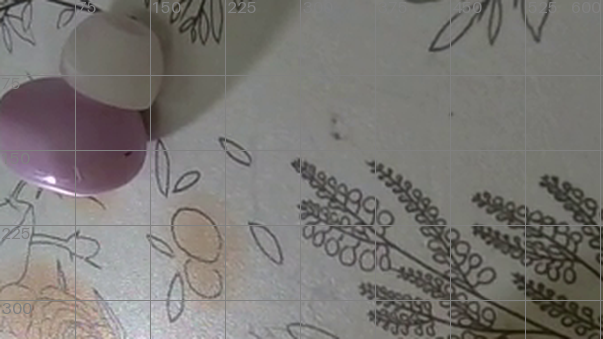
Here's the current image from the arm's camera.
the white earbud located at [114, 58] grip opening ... 1.2 cm
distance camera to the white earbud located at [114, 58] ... 8.1 cm
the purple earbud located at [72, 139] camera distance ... 8.5 cm
